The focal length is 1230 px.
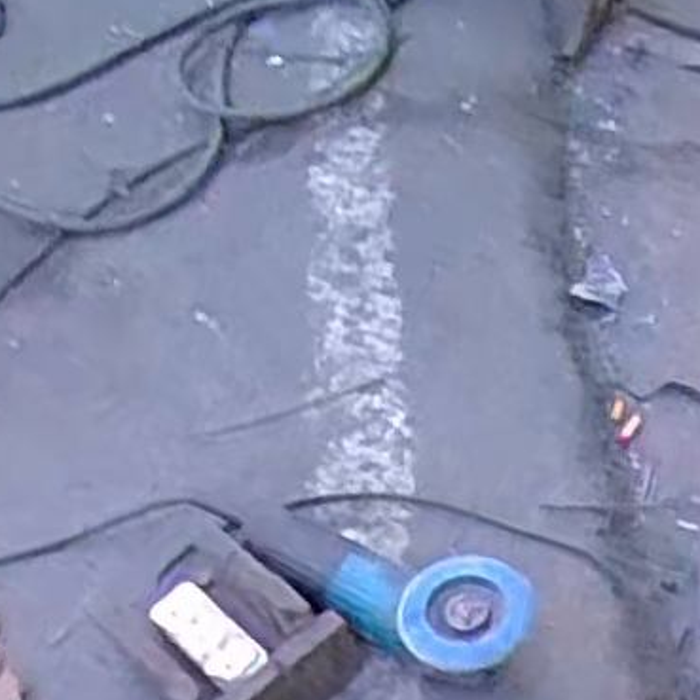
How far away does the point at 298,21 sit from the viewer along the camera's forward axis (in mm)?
1541

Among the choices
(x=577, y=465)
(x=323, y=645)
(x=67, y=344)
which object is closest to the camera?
(x=323, y=645)

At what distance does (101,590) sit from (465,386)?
14.29 inches

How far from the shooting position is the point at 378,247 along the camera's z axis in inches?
48.53

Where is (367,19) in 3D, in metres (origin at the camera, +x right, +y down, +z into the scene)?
(0.021, -0.379, 1.449)

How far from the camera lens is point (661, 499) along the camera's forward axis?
3.391 feet

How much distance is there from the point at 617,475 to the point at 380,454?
207 mm

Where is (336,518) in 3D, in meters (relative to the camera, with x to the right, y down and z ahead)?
(-0.011, 0.139, 1.007)

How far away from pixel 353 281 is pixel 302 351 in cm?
9.8

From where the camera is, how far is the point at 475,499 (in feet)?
3.297

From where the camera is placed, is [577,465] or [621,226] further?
[621,226]

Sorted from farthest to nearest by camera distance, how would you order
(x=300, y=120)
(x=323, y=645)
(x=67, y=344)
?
1. (x=300, y=120)
2. (x=67, y=344)
3. (x=323, y=645)

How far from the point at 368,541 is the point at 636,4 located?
758mm

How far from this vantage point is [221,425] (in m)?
1.111

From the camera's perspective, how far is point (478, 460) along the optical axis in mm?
1034

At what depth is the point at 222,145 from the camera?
132.3 centimetres

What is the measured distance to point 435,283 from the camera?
1.182 meters

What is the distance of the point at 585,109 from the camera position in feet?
4.471

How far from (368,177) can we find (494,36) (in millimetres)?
242

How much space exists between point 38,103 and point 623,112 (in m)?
0.675

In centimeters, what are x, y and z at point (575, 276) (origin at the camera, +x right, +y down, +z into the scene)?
(22.5, -7.4, 122.4)

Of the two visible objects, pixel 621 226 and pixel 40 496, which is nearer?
pixel 40 496

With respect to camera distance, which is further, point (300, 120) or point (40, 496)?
point (300, 120)
